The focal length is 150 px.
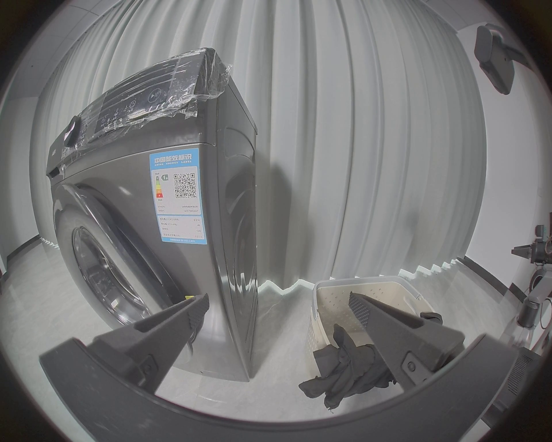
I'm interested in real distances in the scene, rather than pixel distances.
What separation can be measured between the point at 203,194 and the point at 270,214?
0.630 meters

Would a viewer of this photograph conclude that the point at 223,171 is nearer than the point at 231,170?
Yes

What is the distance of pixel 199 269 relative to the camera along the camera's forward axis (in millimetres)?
184

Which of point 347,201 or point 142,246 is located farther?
point 347,201

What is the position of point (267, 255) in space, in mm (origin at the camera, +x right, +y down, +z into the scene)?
(-46, 199, 849)

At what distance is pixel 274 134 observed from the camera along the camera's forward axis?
0.652 metres

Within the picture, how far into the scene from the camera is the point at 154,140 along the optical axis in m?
0.127

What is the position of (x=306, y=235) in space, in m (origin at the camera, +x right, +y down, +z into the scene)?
(0.175, 0.082, 0.830)

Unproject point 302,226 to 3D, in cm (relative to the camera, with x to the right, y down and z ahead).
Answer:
(14.2, 3.0, 77.8)

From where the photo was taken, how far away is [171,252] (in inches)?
6.92

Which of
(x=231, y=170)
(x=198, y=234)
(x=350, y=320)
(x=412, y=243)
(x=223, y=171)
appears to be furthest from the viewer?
(x=412, y=243)

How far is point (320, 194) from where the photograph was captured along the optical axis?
0.743m

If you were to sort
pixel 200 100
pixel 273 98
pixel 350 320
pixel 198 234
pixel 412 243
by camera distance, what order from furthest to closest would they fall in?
pixel 412 243
pixel 273 98
pixel 350 320
pixel 198 234
pixel 200 100

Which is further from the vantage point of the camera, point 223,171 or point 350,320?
point 350,320

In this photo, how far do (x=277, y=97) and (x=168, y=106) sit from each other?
2.221 ft

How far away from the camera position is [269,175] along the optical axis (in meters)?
0.716

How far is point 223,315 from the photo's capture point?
21.7cm

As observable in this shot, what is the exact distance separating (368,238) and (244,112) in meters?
0.930

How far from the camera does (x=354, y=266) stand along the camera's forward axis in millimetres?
820

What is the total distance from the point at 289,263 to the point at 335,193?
0.441m

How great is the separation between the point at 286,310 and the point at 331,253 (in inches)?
15.63

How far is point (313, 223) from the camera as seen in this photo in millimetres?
804

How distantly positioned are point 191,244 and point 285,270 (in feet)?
2.319
